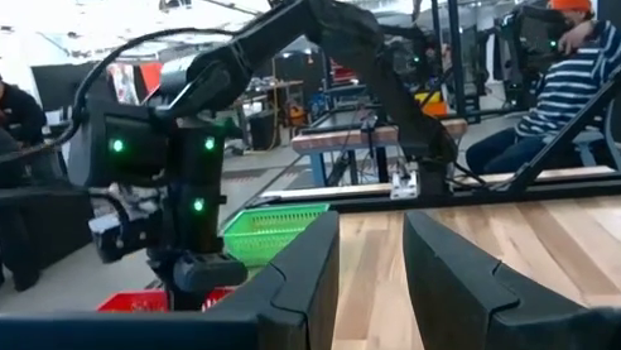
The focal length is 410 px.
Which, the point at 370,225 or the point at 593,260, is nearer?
the point at 593,260

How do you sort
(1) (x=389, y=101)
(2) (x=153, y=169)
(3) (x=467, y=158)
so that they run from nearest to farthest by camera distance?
(2) (x=153, y=169), (1) (x=389, y=101), (3) (x=467, y=158)

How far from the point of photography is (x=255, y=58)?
436mm

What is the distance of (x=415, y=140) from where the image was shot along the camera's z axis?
2.283 feet

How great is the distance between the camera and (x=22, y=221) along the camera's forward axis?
10.177 feet

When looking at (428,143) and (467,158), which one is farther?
(467,158)

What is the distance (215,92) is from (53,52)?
5095 millimetres

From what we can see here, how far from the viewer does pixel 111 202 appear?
1.158 ft

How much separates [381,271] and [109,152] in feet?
1.184

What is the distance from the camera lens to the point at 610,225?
55.8 cm

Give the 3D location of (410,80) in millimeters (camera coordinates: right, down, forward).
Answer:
(172, -162, 682)

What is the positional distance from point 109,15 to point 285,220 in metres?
4.825

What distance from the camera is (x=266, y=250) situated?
1.961ft

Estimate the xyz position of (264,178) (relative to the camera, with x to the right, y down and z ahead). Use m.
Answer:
(-0.507, 0.039, 4.648)

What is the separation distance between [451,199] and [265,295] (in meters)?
0.722

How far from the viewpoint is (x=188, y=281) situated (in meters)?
0.353

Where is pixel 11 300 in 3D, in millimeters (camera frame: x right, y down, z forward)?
(-1907, 798, 2764)

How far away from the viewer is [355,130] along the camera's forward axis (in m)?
1.856

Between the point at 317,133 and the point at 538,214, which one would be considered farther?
the point at 317,133

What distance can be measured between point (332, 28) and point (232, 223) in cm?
33.2

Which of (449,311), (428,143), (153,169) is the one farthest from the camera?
(428,143)

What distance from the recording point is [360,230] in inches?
27.41

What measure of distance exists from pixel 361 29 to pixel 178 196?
0.320m
